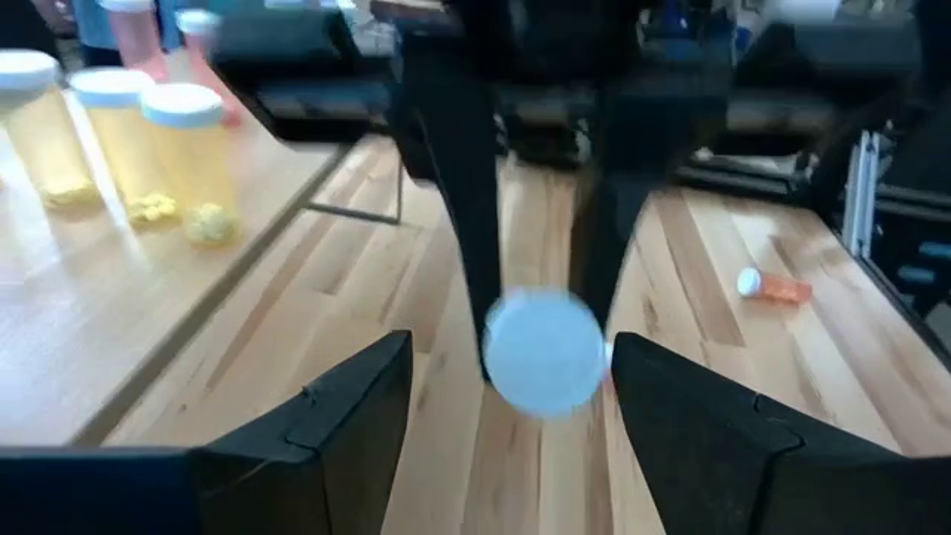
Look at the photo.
| Cam view up-or-down from the gripper axis for the bottle at (183, 109) | Up |
| the smooth white cap at (110, 86) relative to gripper | Left by 15.1 cm; up by 6.0 cm; forward by 9.8 cm |
| sideways move to the bottle at (183, 109) | Left by 11.8 cm |
